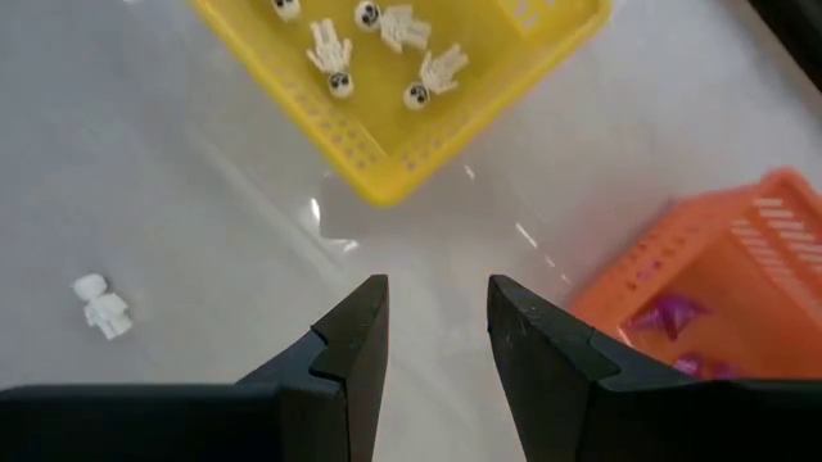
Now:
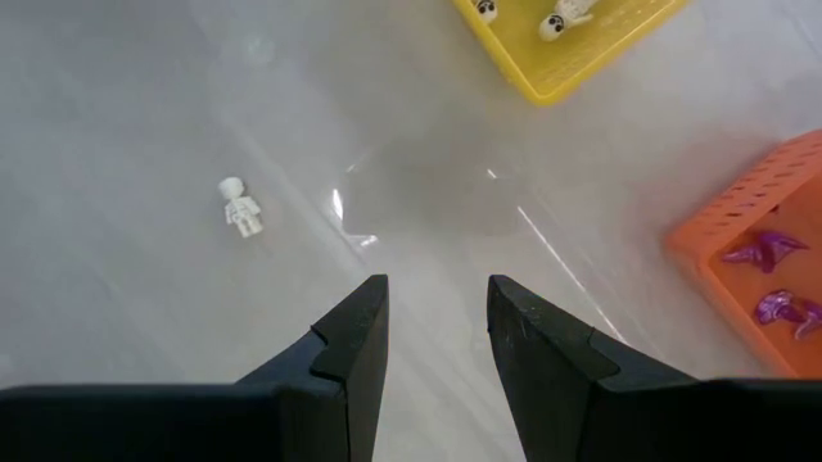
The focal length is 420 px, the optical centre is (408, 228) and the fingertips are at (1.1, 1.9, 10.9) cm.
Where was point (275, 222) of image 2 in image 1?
[145, 315]
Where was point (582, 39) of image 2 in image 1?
[454, 103]
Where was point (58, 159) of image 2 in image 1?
out of view
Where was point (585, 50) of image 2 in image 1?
[457, 116]
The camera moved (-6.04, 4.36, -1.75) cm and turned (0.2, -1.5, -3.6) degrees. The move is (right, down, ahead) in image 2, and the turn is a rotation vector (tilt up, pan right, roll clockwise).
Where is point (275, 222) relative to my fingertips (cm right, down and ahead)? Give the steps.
In image 1: (145, 315)
Lens distortion: small
Corrected for the turn = (145, 315) rotated by (-0.2, 1.5, 3.6) degrees = (155, 299)
Shift in x = 155 - 275 = -120 px
Pixels from centre = 155 - 408 = -253 px
Depth = (focal length × move right - pixels from centre × move ahead) / shift = (420 × (-6.04) - (-253) × (-1.75)) / (-120) = (-2536.8 - 442.75) / (-120) = -2979.55 / (-120) = 24.8 cm
Right of the camera = (x - centre x) × depth / focal length = (275 - 408) × 24.8 / 420 = -7.9 cm
Down from the camera = (y - centre y) × depth / focal length = (222 - 228) × 24.8 / 420 = -0.4 cm
Offset = (right, down, depth) - fingertips = (-7.9, -0.4, 24.8) - (1.1, 1.9, 10.9) = (-9.0, -2.3, 13.9) cm
Between the fingers? no
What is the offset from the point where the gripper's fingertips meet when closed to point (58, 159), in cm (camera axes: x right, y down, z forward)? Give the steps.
In image 1: out of view, so can't triangulate
Depth by eye ≈ 24.2 cm
Right of the camera ≈ -20.5 cm
Down from the camera ≈ -4.0 cm
Offset = (right, down, depth) - fingertips = (-20.5, -4.0, 24.2) - (1.1, 1.9, 10.9) = (-21.6, -5.9, 13.3) cm
Between the fingers? no
